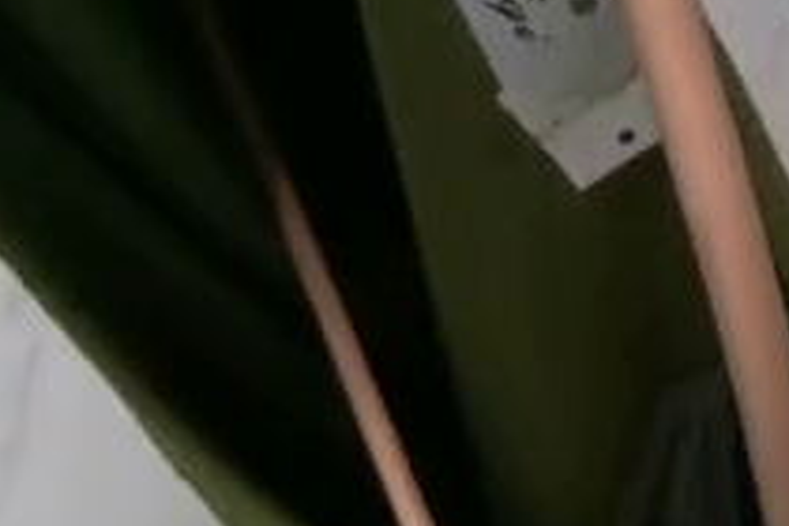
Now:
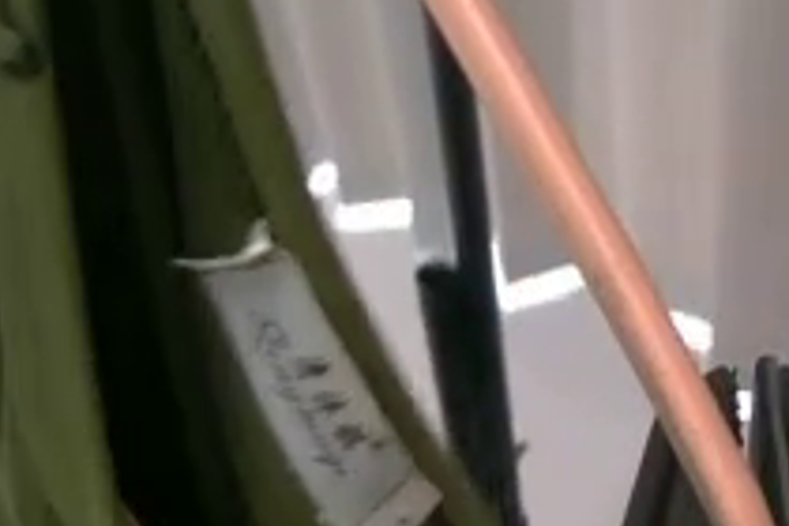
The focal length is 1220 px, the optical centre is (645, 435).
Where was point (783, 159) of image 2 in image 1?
out of view
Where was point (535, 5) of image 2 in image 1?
out of view
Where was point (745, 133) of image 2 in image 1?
out of view
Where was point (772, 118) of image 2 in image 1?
out of view
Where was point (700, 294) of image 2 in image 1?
out of view
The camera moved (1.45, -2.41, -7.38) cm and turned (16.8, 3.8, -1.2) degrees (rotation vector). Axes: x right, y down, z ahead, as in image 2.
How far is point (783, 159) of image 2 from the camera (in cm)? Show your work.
Match in image 1: out of view, so can't triangulate
Estimated depth ≈ 142.8 cm
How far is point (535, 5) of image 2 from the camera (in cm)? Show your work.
Match in image 1: out of view, so can't triangulate
Estimated depth ≈ 153.3 cm
